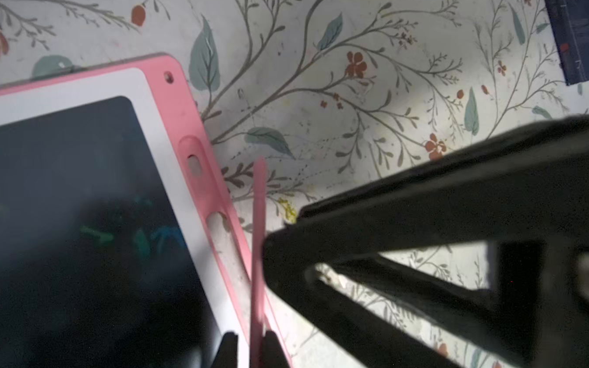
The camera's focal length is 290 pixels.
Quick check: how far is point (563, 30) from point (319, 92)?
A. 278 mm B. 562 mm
A
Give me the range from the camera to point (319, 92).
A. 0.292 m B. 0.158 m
B
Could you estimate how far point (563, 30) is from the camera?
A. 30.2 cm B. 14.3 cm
A
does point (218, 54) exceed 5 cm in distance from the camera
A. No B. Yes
B
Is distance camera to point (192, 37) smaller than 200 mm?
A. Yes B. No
A
